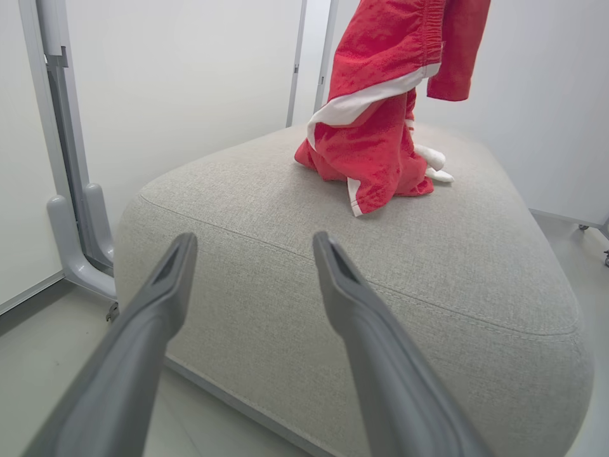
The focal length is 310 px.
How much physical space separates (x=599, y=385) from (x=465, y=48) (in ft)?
2.394

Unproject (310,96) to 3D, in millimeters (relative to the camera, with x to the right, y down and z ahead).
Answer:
(29, -622, 1445)

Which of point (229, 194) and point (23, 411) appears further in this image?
point (23, 411)

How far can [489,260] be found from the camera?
0.320 m

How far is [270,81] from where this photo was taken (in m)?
1.199

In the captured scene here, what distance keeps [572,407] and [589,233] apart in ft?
4.767

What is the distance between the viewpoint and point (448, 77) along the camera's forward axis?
1.009 ft

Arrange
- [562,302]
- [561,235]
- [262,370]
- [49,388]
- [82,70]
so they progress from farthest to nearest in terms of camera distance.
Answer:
[561,235]
[82,70]
[49,388]
[262,370]
[562,302]

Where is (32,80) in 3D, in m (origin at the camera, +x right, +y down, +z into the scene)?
(-0.446, -0.245, 0.437)

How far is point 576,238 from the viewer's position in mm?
1300

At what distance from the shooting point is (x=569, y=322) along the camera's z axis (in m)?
0.288

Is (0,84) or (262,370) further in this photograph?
(0,84)

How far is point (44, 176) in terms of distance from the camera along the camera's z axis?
1.640 feet

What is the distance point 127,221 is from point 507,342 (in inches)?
16.94

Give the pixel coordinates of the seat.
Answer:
[429, 273]

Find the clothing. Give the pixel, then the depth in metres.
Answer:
(366,146), 0.357 metres

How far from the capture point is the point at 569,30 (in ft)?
3.289

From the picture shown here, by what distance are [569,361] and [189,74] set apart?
2.919ft

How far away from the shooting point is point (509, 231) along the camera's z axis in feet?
1.238
